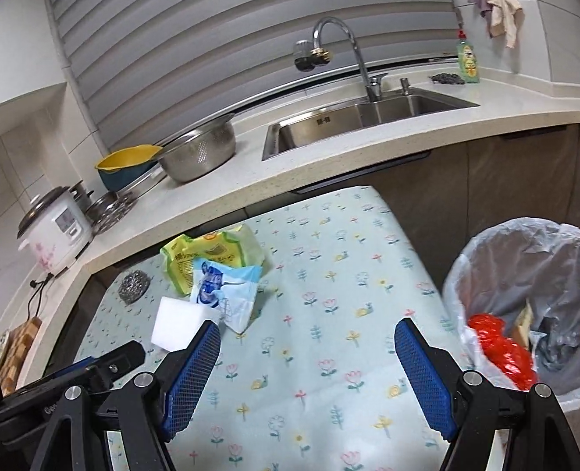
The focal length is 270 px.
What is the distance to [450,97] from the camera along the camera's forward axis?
2.070ft

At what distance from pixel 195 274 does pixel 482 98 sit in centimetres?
84.2

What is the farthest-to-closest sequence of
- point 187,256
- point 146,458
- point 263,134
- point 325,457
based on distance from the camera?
point 263,134 → point 187,256 → point 325,457 → point 146,458

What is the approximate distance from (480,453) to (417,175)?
56.6 cm

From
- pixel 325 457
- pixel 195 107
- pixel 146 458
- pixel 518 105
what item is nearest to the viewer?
pixel 146 458

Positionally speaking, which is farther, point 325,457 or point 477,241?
point 477,241

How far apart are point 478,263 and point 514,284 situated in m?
0.109

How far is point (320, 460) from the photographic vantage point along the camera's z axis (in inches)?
6.56

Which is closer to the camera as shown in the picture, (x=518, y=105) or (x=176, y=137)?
(x=518, y=105)

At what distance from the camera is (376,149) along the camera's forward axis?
0.481 m

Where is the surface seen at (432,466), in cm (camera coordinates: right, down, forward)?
(10.6, 17.4, 12.7)

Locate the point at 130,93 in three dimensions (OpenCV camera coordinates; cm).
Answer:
(-68.5, -61.5, 89.6)

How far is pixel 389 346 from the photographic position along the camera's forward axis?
232 millimetres

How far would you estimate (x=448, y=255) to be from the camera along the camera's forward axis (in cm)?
65.7

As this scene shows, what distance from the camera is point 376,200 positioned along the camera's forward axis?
0.441 m

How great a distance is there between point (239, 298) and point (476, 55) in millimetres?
1307

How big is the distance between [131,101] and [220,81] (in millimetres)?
405

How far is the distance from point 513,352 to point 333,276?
25.0 cm

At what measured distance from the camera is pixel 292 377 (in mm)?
245

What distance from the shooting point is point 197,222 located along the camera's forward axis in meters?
0.554

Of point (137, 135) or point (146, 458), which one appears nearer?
point (146, 458)

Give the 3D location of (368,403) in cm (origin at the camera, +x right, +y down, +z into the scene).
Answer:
(6.6, 14.4, 19.5)

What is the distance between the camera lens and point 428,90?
0.756 metres
